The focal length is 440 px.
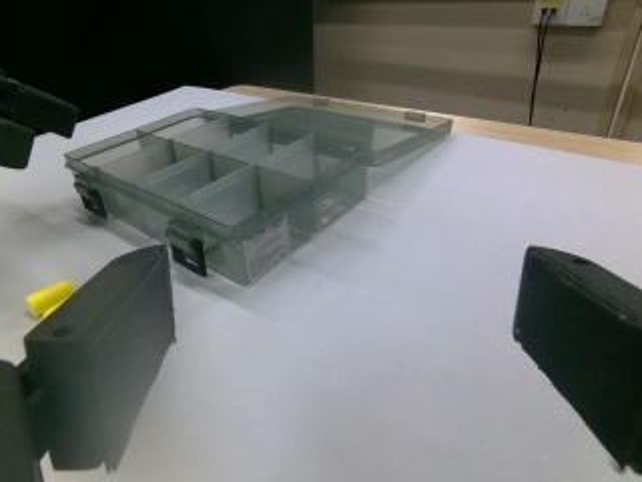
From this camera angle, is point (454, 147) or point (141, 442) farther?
point (454, 147)

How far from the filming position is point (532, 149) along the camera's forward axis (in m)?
0.370

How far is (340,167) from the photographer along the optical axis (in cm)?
27.6

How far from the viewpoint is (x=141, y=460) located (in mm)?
163

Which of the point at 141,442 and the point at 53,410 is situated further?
the point at 141,442

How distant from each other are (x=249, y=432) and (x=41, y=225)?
0.825 ft

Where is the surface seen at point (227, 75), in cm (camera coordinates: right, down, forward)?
(-21.4, -38.0, 98.8)

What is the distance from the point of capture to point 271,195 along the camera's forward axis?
0.284 m

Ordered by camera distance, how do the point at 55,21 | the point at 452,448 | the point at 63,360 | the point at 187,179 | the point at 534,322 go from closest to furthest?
the point at 63,360
the point at 534,322
the point at 452,448
the point at 187,179
the point at 55,21

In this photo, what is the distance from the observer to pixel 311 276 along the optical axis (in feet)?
0.818

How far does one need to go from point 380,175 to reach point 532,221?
11.8 centimetres

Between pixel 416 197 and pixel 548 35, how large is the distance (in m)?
1.219

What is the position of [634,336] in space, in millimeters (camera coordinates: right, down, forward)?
(48, 15, 68)

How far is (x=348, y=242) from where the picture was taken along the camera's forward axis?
0.275 meters

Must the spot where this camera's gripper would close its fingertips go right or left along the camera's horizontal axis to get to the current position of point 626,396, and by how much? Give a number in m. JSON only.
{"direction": "right", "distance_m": 0.044}

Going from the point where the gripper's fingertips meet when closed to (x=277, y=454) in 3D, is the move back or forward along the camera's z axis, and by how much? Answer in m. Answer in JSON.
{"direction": "forward", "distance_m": 0.050}

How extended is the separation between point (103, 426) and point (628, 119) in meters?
1.542

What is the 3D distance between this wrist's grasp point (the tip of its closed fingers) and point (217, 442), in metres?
0.101

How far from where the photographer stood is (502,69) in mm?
1343

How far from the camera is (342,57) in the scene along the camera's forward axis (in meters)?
1.601

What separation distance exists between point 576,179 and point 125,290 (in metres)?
0.334

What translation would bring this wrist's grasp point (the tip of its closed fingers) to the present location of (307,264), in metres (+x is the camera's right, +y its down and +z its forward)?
(-0.012, 0.007, 0.147)

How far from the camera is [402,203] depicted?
0.310m

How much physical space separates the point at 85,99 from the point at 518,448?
2.665 ft

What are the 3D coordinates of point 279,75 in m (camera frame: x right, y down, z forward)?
(-0.110, -0.440, 1.152)

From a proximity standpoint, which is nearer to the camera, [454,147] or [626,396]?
[626,396]

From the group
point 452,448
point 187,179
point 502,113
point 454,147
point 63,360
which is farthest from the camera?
point 502,113
